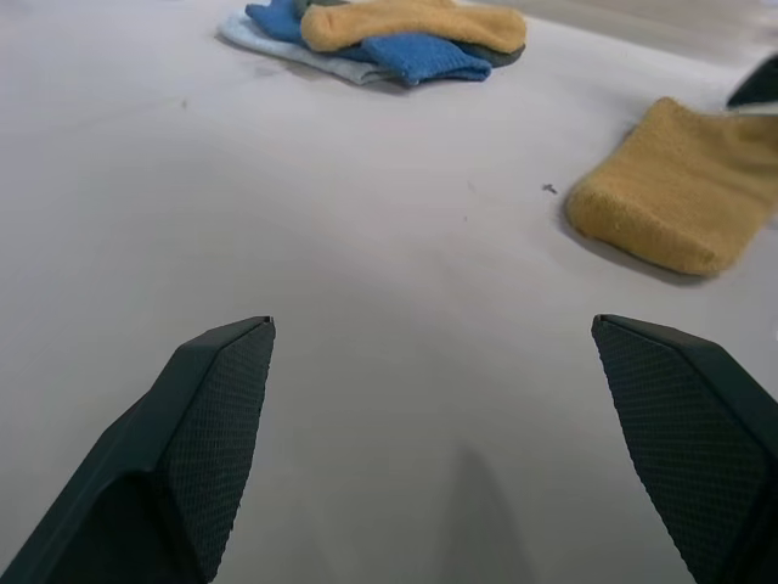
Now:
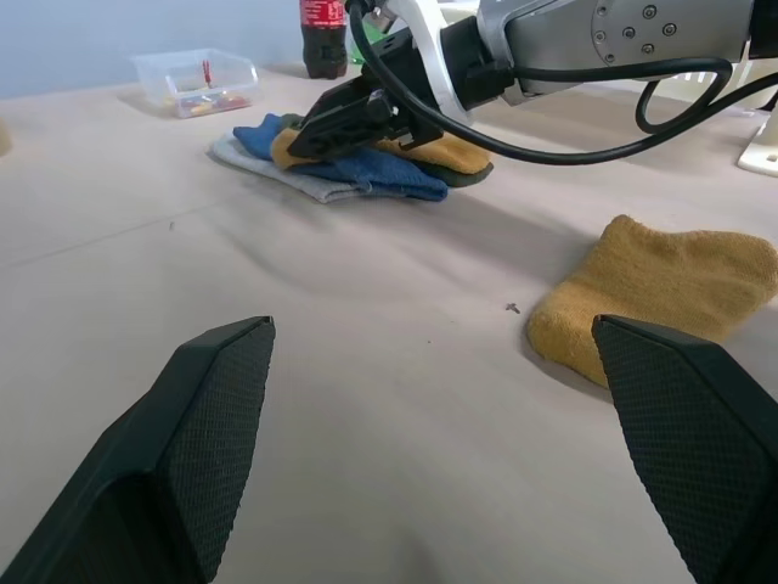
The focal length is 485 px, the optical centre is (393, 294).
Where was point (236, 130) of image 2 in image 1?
[249, 9]
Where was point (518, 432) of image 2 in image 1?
[561, 299]
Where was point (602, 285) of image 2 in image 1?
[643, 166]
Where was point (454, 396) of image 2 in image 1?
[496, 266]
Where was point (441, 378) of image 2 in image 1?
[483, 251]
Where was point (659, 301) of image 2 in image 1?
[702, 182]
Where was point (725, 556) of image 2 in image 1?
on the gripper
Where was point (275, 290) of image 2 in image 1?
[307, 168]
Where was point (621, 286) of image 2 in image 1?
[663, 167]
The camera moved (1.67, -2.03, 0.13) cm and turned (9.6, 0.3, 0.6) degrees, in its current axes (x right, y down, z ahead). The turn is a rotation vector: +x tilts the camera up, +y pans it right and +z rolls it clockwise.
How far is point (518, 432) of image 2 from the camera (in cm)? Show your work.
Same point in image 1: (561, 299)
Lens distortion: small
Corrected for the turn = (561, 299) rotated by (-9.6, -0.3, -0.6) degrees = (561, 379)
Disparity in y = 379 - 432 = -53 px
Pixels from centre = 379 - 294 = 85 px
Depth = (focal length * move down - pixels from centre * move ahead) / disparity = (485 * (-2.03) - 85 * 0.13) / (-53) = (-984.55 - 11.05) / (-53) = -995.6 / (-53) = 18.8 cm
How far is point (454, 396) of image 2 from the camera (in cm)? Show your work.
Same point in image 1: (496, 266)
Lens distortion: small
Corrected for the turn = (496, 266) rotated by (-9.6, -0.3, -0.6) degrees = (494, 346)
Disparity in y = 346 - 396 = -50 px
Pixels from centre = 346 - 294 = 52 px
Depth = (focal length * move down - pixels from centre * move ahead) / disparity = (485 * (-2.03) - 52 * 0.13) / (-50) = (-984.55 - 6.76) / (-50) = -991.31 / (-50) = 19.8 cm
